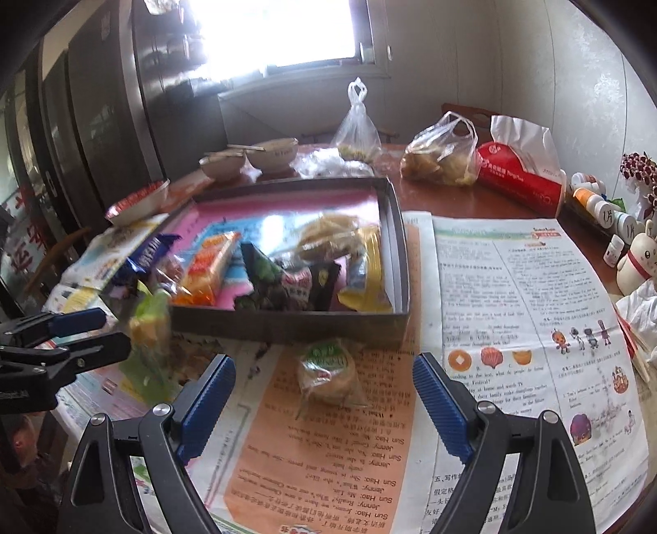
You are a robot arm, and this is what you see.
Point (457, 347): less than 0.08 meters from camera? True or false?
false
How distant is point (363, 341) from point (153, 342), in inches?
Just about 5.9 inches.
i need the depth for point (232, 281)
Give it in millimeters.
It's about 223 millimeters away.
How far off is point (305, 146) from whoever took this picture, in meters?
Maybe 0.652 meters.
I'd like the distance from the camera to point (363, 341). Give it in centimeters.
I'd say 16.1 centimeters.
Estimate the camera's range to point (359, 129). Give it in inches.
17.0 inches.
